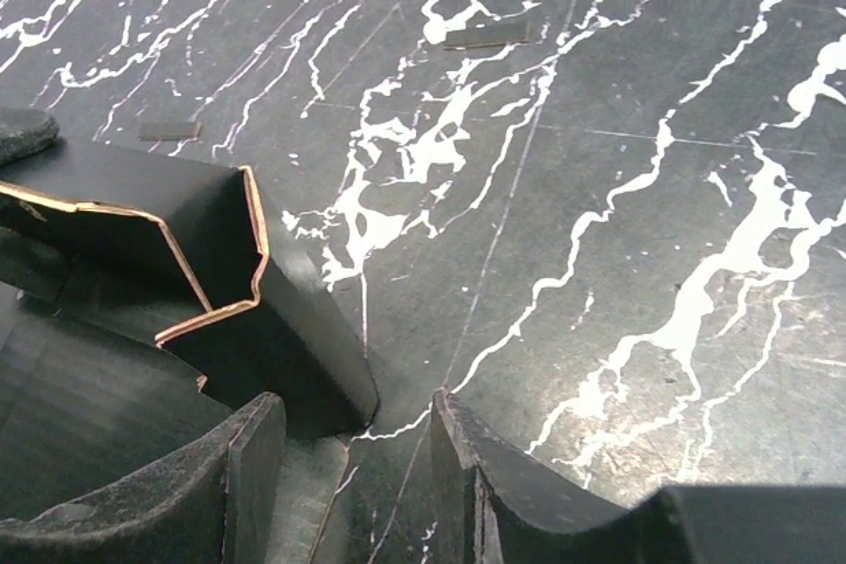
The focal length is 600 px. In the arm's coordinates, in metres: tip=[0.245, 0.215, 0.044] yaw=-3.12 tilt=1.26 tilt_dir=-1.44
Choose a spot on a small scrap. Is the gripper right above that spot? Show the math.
Small scrap: at (501, 33)
Going straight down, the gripper lands at: (391, 429)
Gap right in the picture ≈ 0.045 m
Gap up in the picture ≈ 0.136 m
Picture right, in the arm's axes = (cos(yaw), sin(yaw)) = (cos(-3.12), sin(-3.12)) = (-1.000, -0.022)
Picture up, in the arm's axes = (-sin(yaw), cos(yaw)) = (0.022, -1.000)
Move = gap right · picture right + gap up · picture up = 0.045 · (-1.000, -0.022) + 0.136 · (0.022, -1.000) = (-0.042, -0.137) m
Target = tip + move = (0.245, 0.215) + (-0.042, -0.137) = (0.203, 0.078) m
Length of the move = √((-0.042)² + (-0.137)²) = 0.143 m
Lined up (within 0.02 m)? 0.143 ≥ 0.02, so no
